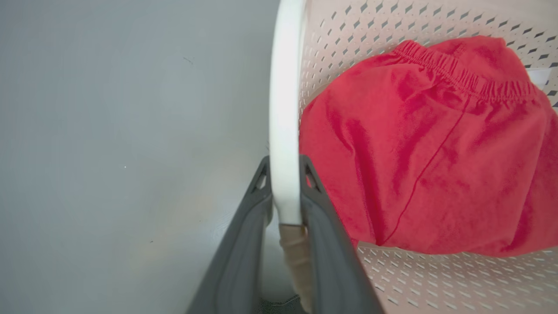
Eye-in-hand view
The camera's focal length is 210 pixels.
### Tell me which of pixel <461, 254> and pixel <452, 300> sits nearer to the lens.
pixel <452, 300>

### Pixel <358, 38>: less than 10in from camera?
yep

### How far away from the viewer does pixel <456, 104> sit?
6.1in

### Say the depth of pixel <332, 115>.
6.6in

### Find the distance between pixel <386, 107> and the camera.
6.4in

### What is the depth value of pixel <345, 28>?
5.8in

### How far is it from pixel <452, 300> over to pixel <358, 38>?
7.5in

